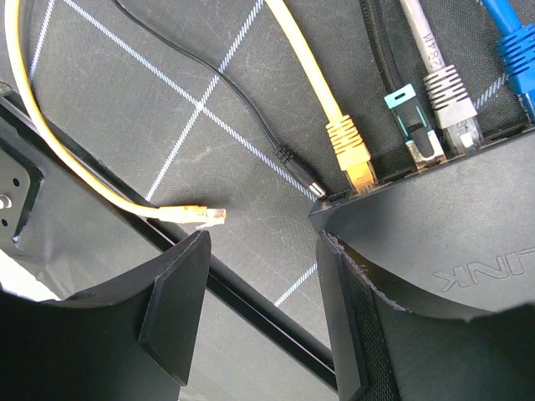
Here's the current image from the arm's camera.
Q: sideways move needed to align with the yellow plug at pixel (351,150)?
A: 0.039 m right, approximately.
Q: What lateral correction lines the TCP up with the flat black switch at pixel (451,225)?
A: 0.077 m right, more or less.
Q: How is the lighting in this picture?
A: Bright and fairly even
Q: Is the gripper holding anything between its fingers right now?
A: No, nothing
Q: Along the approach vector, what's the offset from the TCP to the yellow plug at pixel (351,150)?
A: The yellow plug at pixel (351,150): 0.027 m.
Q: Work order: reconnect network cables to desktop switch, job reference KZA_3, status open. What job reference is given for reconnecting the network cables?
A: The job reference is KZA_3.
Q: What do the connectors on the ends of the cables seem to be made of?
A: They seem to be made mostly of plastic.
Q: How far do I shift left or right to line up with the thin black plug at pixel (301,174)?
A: Best guess: 0.019 m right.
